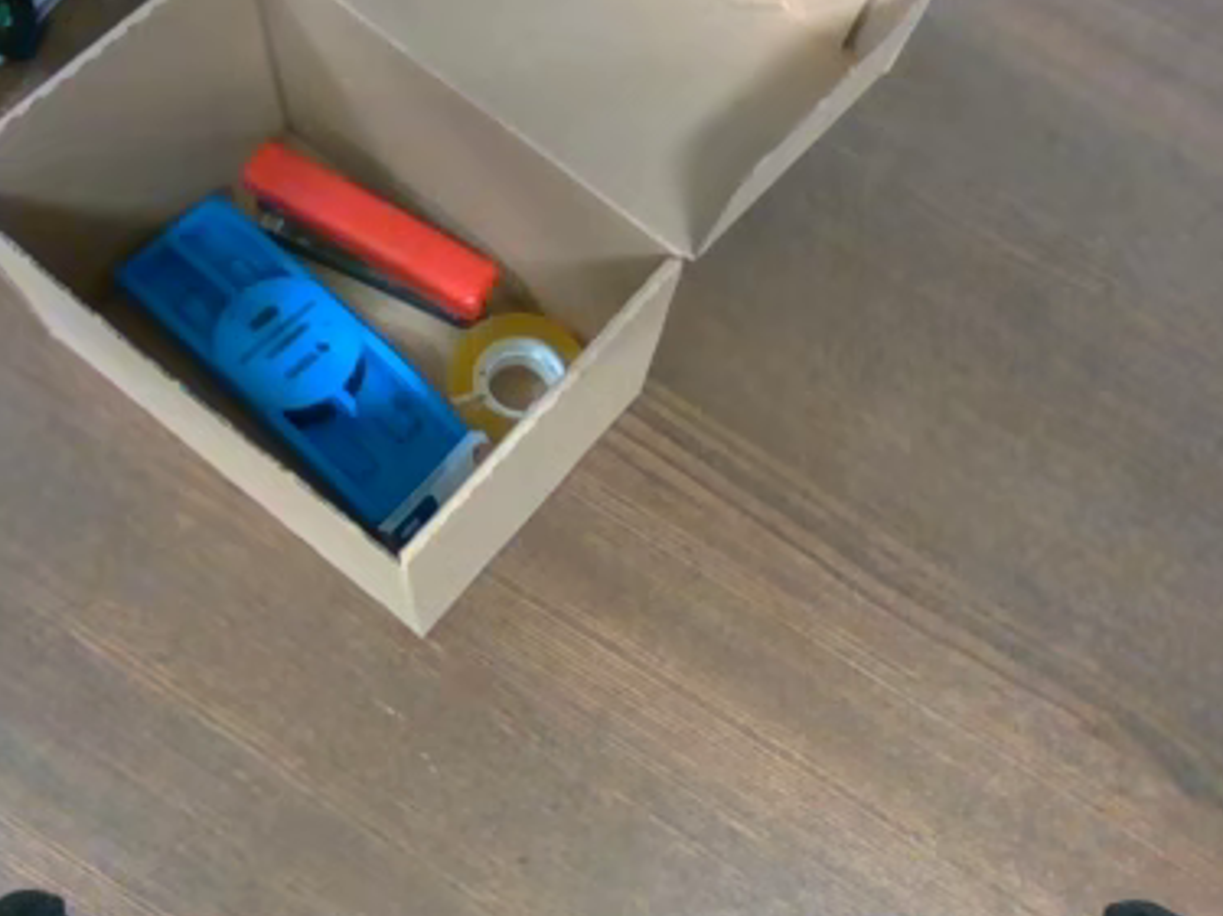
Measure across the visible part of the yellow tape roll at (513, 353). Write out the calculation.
True size ≈ 5.0 cm
Opposite edges: (461, 410), (551, 320)
Size in the image = sqrt((551 - 461)^2 + (410 - 320)^2) = 127 px
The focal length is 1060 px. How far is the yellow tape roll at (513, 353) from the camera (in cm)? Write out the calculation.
Depth = focal length * true size / size in the image = 1060 * 5.0 / 127 = 41.7 cm
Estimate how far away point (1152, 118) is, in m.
0.49
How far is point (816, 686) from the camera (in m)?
0.41
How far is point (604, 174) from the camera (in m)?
0.34
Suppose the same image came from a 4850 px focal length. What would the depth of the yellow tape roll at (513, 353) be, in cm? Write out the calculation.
Depth = focal length * true size / size in the image = 4850 * 5.0 / 127 = 190.9 cm
